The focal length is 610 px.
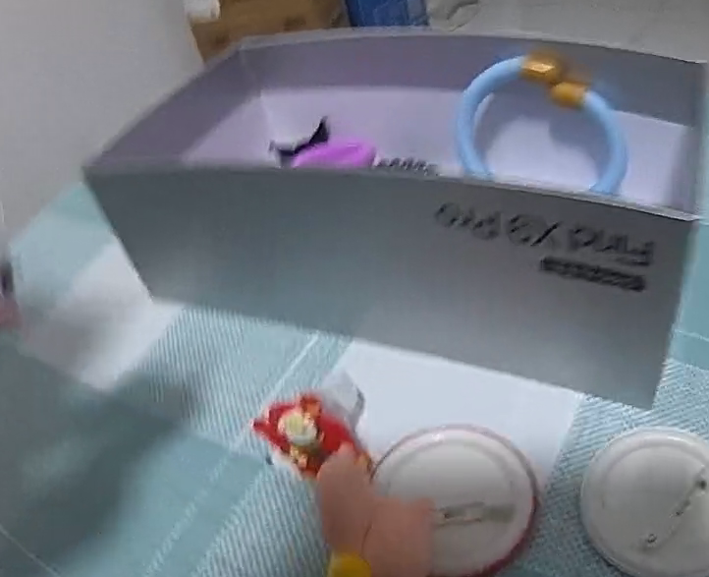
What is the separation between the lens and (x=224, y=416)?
17.5 centimetres

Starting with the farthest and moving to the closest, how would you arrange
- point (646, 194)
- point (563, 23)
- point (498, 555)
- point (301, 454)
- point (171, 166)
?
point (563, 23)
point (646, 194)
point (171, 166)
point (301, 454)
point (498, 555)

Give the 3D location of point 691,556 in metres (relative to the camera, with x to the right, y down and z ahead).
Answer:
(0.076, 0.056, 0.110)

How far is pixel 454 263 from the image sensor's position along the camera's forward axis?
14.4cm

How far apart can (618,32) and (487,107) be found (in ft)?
4.793

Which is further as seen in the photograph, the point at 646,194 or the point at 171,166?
the point at 646,194

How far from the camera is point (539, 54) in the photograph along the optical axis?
191mm

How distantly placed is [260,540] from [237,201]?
0.294 feet

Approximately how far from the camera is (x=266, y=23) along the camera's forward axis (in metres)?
1.061

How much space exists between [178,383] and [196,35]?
1.087m

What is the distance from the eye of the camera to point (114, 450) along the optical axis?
0.175 metres

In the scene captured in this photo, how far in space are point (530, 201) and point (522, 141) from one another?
0.106 m

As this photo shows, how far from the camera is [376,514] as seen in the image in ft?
0.371

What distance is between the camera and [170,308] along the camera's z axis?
21.9 cm

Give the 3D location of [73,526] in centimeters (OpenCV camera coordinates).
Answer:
(-8.7, 6.5, 15.8)

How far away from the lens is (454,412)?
0.158 m

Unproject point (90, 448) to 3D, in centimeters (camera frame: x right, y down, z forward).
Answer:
(-8.6, 4.7, 17.9)

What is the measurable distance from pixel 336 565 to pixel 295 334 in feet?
0.307

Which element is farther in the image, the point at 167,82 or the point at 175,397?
the point at 167,82

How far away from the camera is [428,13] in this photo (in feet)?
4.694

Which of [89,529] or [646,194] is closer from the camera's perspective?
[89,529]

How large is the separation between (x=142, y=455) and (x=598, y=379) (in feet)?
0.436

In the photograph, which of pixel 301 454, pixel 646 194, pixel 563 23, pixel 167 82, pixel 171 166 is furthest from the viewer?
pixel 563 23
